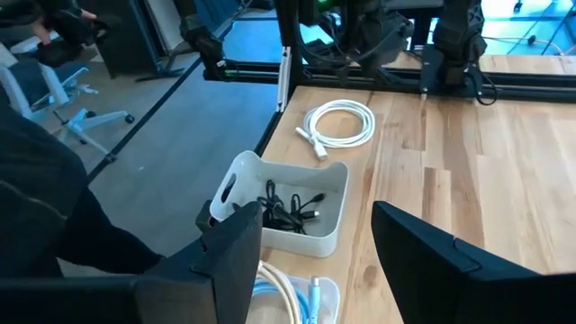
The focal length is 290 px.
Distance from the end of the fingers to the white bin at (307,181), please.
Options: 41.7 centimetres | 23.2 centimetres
41.7 centimetres
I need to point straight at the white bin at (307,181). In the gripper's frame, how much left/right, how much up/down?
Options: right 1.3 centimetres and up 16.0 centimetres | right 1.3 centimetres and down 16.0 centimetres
right 1.3 centimetres and down 16.0 centimetres
